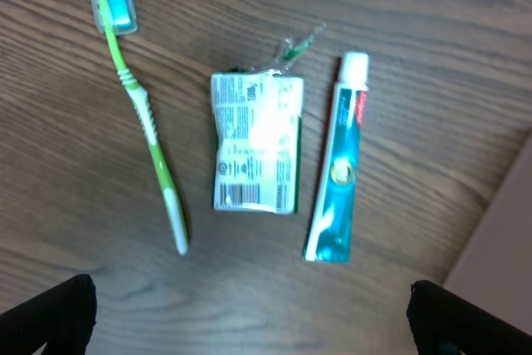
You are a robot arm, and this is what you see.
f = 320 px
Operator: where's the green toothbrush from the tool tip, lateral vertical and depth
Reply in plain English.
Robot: 75 mm left, 32 mm up and 138 mm forward in the hand's frame.
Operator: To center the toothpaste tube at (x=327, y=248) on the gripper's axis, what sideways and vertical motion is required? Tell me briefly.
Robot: Go 52 mm right and 72 mm down.
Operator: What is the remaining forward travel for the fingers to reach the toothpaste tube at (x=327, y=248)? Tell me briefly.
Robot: The toothpaste tube at (x=327, y=248) is 112 mm ahead.
